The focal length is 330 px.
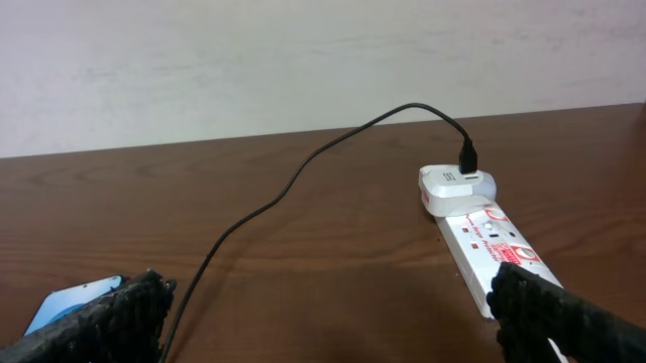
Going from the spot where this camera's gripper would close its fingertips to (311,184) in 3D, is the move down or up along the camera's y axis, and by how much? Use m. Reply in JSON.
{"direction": "up", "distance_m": 0.029}

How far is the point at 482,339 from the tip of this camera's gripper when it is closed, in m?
0.212

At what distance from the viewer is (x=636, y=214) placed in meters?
0.345

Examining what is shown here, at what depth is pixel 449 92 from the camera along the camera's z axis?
0.581 metres

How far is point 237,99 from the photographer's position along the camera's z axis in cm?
59.2

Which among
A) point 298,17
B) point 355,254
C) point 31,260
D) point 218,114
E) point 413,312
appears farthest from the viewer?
point 218,114

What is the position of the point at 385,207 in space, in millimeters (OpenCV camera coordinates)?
(79, 33, 396)

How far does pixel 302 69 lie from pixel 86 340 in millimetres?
549

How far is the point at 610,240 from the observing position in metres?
0.317

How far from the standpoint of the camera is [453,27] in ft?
1.727

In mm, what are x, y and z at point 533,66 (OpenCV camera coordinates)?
(366, -195, 555)

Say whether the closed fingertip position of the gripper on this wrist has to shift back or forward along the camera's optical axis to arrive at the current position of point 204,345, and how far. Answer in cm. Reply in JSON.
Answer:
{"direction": "forward", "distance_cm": 17.1}

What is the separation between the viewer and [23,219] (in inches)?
18.27

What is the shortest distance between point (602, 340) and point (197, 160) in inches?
22.41

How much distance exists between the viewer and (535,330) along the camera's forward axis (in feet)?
0.261

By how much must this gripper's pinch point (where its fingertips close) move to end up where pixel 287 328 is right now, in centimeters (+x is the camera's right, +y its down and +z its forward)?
(-2.7, 8.9, 17.7)

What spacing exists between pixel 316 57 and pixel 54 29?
435 millimetres

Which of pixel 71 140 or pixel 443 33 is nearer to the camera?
pixel 443 33

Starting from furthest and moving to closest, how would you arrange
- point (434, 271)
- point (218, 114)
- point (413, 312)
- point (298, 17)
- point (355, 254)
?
point (218, 114), point (298, 17), point (355, 254), point (434, 271), point (413, 312)

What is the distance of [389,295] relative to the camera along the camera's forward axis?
0.943ft

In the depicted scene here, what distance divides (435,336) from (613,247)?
0.207m

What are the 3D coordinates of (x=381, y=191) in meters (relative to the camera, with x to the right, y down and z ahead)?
(0.080, 0.014, 0.426)

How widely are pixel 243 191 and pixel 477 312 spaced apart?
1.053 ft

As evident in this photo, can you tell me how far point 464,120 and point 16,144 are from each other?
34.24 inches

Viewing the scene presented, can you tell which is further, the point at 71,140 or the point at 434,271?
the point at 71,140

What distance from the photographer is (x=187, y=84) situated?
57.8 centimetres
